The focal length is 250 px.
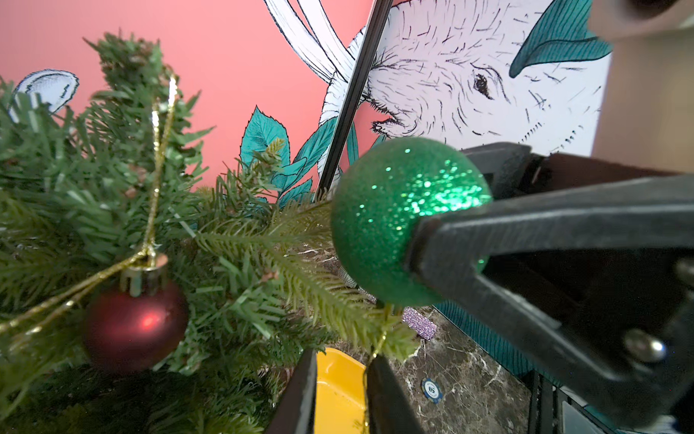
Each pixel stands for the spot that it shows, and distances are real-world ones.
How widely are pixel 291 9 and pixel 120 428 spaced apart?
636mm

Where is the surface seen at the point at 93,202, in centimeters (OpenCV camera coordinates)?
(-7.5, -0.4, 7.3)

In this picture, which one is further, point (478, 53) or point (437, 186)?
point (478, 53)

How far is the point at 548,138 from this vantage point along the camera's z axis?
511mm

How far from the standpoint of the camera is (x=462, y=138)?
0.61 meters

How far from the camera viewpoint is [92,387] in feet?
0.49

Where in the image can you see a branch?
[298, 269]

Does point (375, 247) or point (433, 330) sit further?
point (433, 330)

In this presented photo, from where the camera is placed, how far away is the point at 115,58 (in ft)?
0.25

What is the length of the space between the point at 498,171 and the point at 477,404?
534 millimetres

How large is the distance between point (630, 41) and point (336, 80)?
0.69m

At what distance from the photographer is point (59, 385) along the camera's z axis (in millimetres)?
149

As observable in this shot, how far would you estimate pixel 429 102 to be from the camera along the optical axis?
0.64m

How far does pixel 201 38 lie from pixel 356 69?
16.16 inches

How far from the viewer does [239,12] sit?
18.03 inches

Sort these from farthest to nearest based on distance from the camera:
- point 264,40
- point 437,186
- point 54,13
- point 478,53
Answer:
point 478,53, point 264,40, point 54,13, point 437,186

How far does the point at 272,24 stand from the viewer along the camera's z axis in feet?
1.66

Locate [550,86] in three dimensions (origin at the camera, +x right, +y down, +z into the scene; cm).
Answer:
(38.7, -23.3, 49.3)
